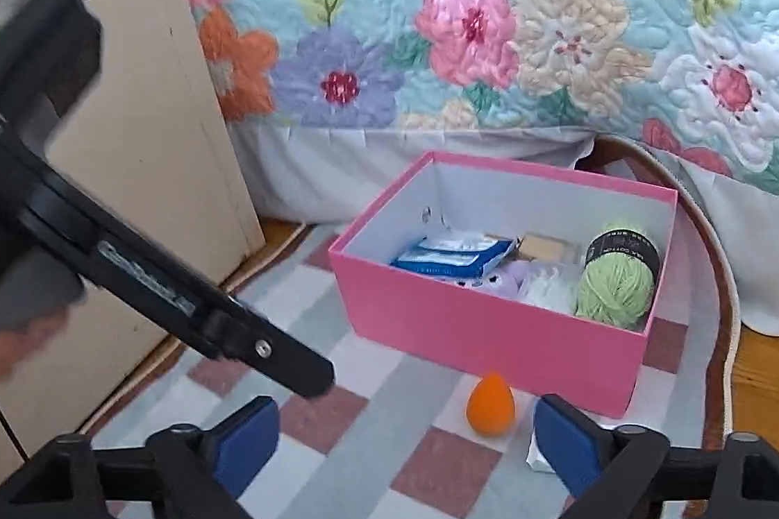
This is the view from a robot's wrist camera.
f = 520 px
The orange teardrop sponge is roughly 3.7 centimeters across.
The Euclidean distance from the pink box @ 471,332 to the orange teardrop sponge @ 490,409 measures 6.6 centimeters.
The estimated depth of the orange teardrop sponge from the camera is 39.3 centimeters.
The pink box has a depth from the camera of 42.0 centimeters.
